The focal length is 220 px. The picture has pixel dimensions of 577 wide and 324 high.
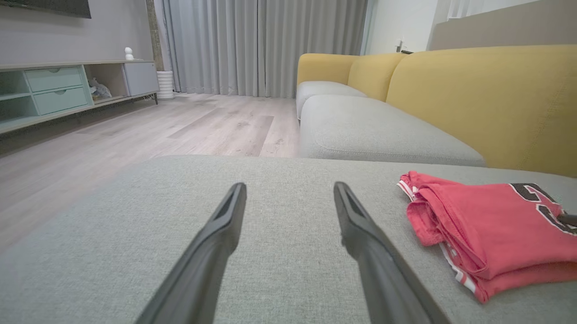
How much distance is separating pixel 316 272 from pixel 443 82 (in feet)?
3.683

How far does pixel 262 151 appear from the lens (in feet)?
4.768

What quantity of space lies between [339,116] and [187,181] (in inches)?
26.68

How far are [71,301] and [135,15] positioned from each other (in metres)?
3.499

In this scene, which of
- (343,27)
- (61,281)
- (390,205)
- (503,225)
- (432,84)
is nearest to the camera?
(61,281)

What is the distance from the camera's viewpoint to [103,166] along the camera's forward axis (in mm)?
1160

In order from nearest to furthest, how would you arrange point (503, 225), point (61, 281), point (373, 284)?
point (373, 284) < point (61, 281) < point (503, 225)

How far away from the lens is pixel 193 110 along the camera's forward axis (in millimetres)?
2460

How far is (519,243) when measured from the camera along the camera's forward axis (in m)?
0.203

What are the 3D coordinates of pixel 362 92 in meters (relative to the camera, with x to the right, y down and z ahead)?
(0.684, -0.738, 2.030)

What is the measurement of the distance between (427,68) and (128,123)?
7.375ft

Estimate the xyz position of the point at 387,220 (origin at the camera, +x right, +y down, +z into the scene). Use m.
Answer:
(0.124, 0.060, 0.272)

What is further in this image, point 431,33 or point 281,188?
point 431,33

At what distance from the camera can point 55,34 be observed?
1.639 metres

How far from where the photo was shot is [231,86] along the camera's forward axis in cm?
352.2

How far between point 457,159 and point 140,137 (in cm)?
186.3

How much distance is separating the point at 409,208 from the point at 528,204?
0.143 meters

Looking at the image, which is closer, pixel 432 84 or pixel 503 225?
pixel 503 225

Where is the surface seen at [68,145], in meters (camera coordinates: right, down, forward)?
(-1.457, -0.177, 1.395)

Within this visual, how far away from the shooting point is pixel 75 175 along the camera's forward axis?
41.72 inches

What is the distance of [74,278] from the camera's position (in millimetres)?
193

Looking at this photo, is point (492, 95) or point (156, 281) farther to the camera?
point (492, 95)

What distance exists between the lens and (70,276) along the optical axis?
194 mm
